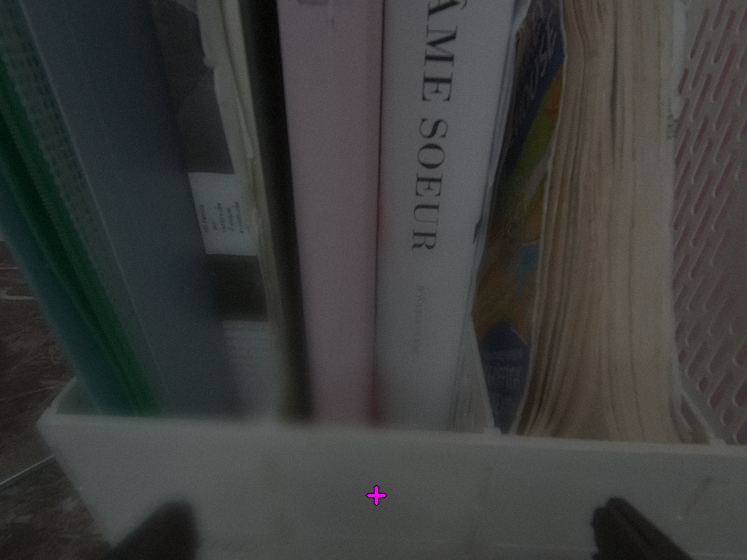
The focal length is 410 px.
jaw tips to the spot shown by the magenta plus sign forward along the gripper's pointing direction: 48 mm
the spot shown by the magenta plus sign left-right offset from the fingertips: 5 mm left
